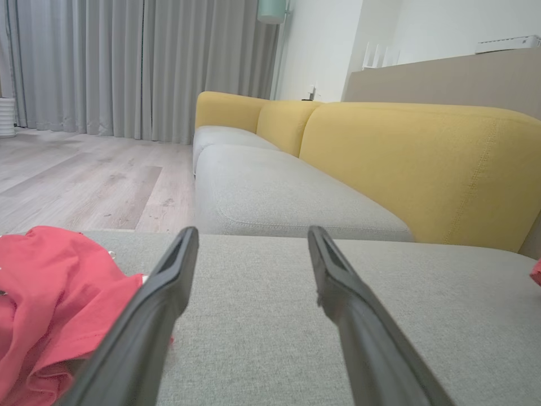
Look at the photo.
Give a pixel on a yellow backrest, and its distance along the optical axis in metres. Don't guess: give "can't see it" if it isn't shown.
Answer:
column 426, row 163, 0.81 m
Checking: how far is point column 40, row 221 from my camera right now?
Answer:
1.10 m
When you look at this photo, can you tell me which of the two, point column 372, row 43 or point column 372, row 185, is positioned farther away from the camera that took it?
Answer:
point column 372, row 43
